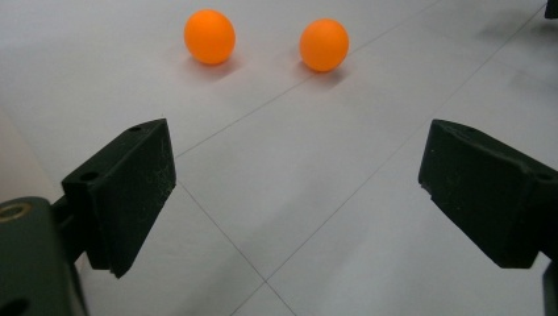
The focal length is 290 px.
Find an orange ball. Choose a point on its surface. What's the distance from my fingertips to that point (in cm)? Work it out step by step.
Where the fingertips would meet: at (291, 145), depth ≈ 10.8 cm
Orange ball: at (209, 38), depth ≈ 21.1 cm
Forward = object depth - fingertip depth = 21.1 - 10.8 = 10.3 cm
Right of the fingertips ≈ -5.6 cm
Down from the fingertips ≈ -8.4 cm
Total distance = √(forward² + right² + down²) = √(10.3² + (-5.6)² + (-8.4)²) = 14.4 cm
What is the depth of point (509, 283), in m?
0.148
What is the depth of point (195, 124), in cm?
19.5
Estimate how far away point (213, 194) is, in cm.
16.5
